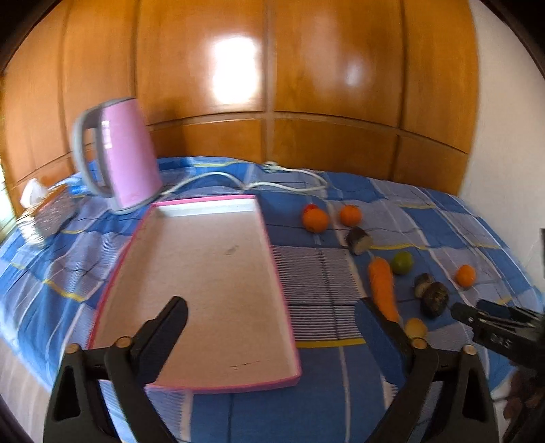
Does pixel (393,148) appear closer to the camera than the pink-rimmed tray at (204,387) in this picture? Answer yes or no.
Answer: No
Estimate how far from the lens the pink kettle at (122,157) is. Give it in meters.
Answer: Roughly 0.300 meters
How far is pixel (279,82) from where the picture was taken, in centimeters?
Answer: Roughly 40.8 centimeters
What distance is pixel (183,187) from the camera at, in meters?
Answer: Roughly 0.439 meters
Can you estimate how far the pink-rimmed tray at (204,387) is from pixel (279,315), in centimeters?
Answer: Roughly 9.7 centimeters
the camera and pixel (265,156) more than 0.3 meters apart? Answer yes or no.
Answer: Yes
